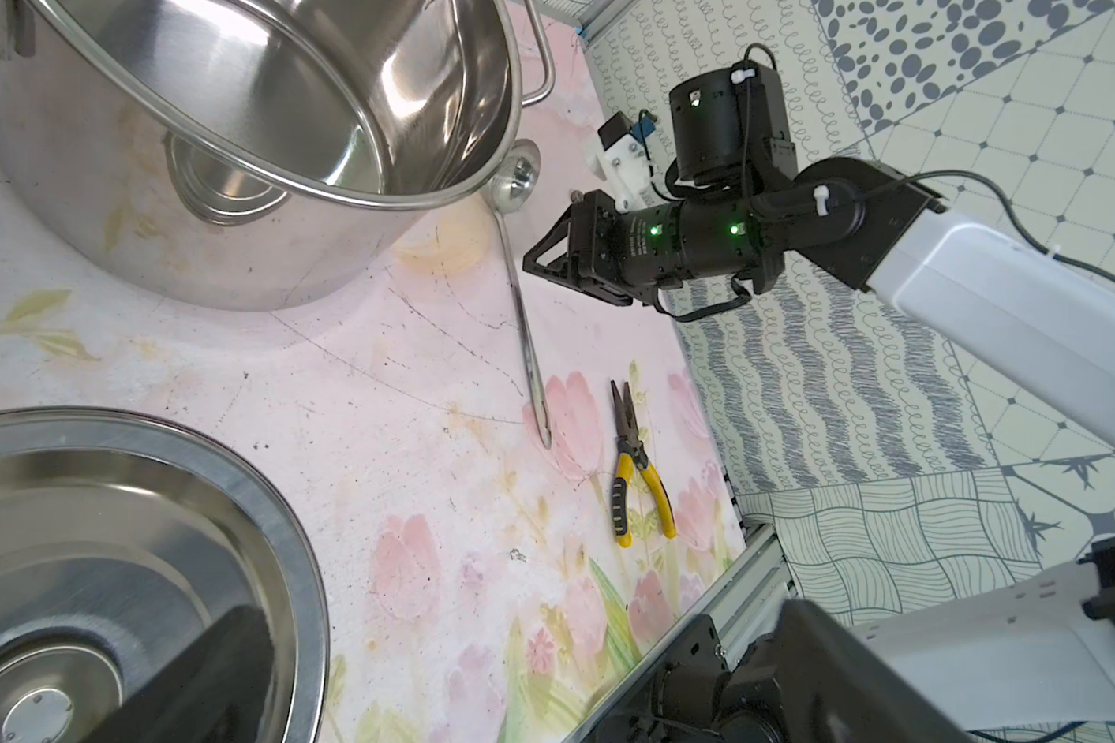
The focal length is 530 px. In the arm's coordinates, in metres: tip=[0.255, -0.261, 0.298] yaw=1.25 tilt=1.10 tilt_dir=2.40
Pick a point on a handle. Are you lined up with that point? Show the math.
Handle: at (8, 14)
Going straight down, the gripper lands at: (195, 629)
Error right in the picture ≈ -0.137 m
Error up in the picture ≈ 0.186 m
Picture right, in the arm's axes = (cos(yaw), sin(yaw)) = (cos(1.25), sin(1.25)) = (0.315, 0.949)
Picture up, in the arm's axes = (-sin(yaw), cos(yaw)) = (-0.949, 0.315)
Move = error right · picture right + error up · picture up = -0.137 · (0.315, 0.949) + 0.186 · (-0.949, 0.315) = (-0.220, -0.071) m
Target = tip + move = (0.255, -0.261) + (-0.220, -0.071) = (0.035, -0.332) m
Length of the move = √((-0.220)² + (-0.071)²) = 0.231 m
Lined up (within 0.02 m)? 0.231 ≥ 0.02, so no
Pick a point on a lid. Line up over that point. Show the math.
Lid: at (8, 559)
Going straight down, the gripper lands at: (195, 629)
Error right in the picture ≈ -0.086 m
Error up in the picture ≈ 0.026 m
Picture right, in the arm's axes = (cos(yaw), sin(yaw)) = (cos(1.25), sin(1.25)) = (0.315, 0.949)
Picture up, in the arm's axes = (-sin(yaw), cos(yaw)) = (-0.949, 0.315)
Move = error right · picture right + error up · picture up = -0.086 · (0.315, 0.949) + 0.026 · (-0.949, 0.315) = (-0.052, -0.073) m
Target = tip + move = (0.255, -0.261) + (-0.052, -0.073) = (0.203, -0.334) m
Length of the move = √((-0.052)² + (-0.073)²) = 0.090 m
Already lined up (within 0.02 m)? 0.090 ≥ 0.02, so no
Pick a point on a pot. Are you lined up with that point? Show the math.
Pot: at (260, 93)
Going straight down, the gripper lands at: (195, 629)
Error right in the picture ≈ -0.045 m, ignoring height (the point only appears right of the landing spot because of the viewpoint)
Error up in the picture ≈ 0.339 m
Picture right, in the arm's axes = (cos(yaw), sin(yaw)) = (cos(1.25), sin(1.25)) = (0.315, 0.949)
Picture up, in the arm's axes = (-sin(yaw), cos(yaw)) = (-0.949, 0.315)
Move = error right · picture right + error up · picture up = -0.045 · (0.315, 0.949) + 0.339 · (-0.949, 0.315) = (-0.336, 0.064) m
Target = tip + move = (0.255, -0.261) + (-0.336, 0.064) = (-0.081, -0.197) m
Length of the move = √((-0.336)² + 0.064²) = 0.342 m
Lined up (within 0.02 m)? 0.342 ≥ 0.02, so no
